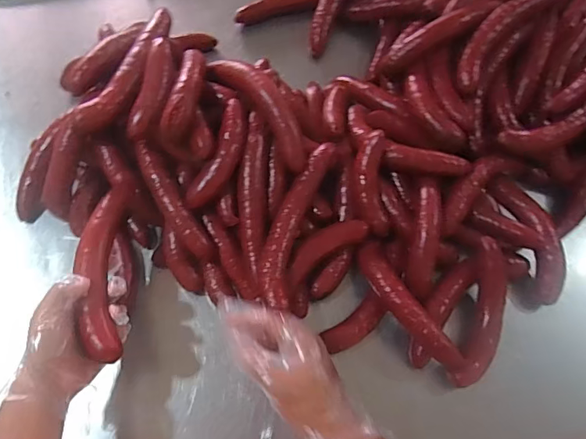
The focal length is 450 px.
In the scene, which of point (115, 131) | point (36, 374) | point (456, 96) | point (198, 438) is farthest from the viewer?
point (456, 96)

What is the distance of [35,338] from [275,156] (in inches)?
15.39

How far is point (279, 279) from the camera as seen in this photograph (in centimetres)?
60.1

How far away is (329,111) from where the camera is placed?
2.399 feet

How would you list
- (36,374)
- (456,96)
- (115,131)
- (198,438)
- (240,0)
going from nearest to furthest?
(36,374) < (198,438) < (115,131) < (456,96) < (240,0)

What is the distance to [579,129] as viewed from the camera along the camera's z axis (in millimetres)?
730

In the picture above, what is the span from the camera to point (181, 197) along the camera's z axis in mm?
643

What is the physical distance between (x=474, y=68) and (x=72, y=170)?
24.89 inches

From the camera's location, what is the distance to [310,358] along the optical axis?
0.471 metres

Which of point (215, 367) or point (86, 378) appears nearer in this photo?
point (86, 378)

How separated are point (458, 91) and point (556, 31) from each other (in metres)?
0.203

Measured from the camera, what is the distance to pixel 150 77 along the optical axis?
0.612 m

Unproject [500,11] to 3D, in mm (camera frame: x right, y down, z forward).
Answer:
(325, -329, 766)

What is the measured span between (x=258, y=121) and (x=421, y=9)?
39.4 cm

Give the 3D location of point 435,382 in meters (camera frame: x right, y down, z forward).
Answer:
(0.205, 0.239, 0.665)

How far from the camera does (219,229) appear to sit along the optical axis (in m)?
0.646

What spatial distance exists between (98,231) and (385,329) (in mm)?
423

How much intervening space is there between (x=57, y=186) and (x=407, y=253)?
0.520 meters

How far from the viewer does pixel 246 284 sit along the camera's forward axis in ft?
2.146

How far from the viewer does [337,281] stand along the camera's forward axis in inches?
27.04

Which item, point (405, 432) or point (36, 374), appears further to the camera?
point (405, 432)

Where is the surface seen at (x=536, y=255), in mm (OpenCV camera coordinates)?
(365, 56, 715)

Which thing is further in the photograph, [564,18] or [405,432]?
[564,18]
